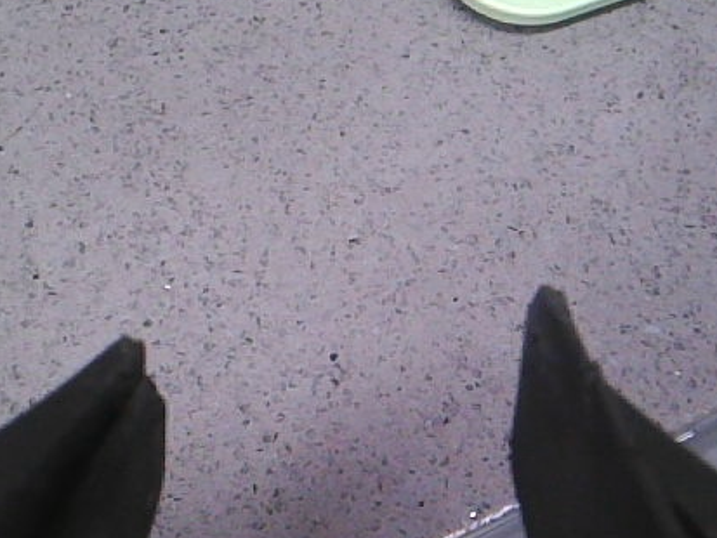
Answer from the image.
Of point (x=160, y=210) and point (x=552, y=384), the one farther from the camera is point (x=160, y=210).
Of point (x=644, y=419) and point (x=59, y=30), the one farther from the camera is point (x=59, y=30).
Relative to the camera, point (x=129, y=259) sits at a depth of 28 cm.
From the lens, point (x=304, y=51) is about 32 cm away.
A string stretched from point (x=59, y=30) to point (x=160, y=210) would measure 9 cm.
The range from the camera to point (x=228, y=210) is 29 cm.
